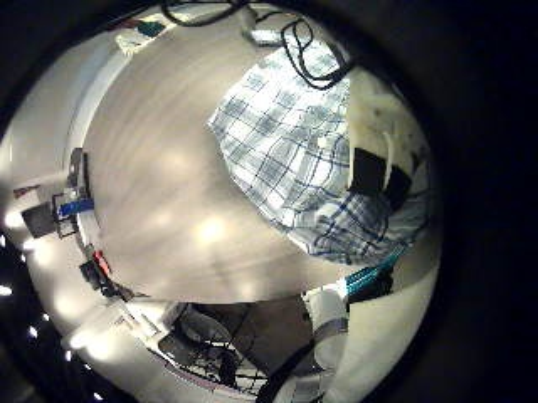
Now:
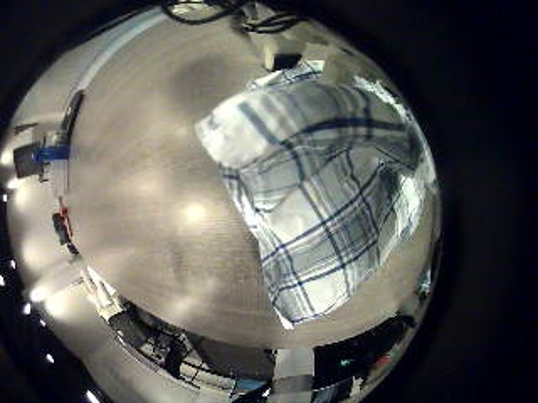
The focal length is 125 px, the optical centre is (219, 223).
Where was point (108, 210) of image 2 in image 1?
[156, 232]
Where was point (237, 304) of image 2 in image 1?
[256, 257]
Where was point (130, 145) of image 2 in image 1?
[165, 186]
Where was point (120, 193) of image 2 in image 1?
[165, 217]
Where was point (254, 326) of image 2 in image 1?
[274, 273]
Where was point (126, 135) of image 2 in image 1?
[159, 180]
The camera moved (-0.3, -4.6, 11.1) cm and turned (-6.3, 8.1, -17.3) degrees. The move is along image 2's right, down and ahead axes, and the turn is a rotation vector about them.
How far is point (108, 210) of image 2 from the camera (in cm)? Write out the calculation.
Match in image 1: (156, 232)
Lens distortion: too large to triangulate
Depth ≈ 19.1 cm
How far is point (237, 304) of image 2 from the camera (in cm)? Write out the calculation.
Match in image 1: (256, 257)
Lens distortion: too large to triangulate
Depth ≈ 13.6 cm
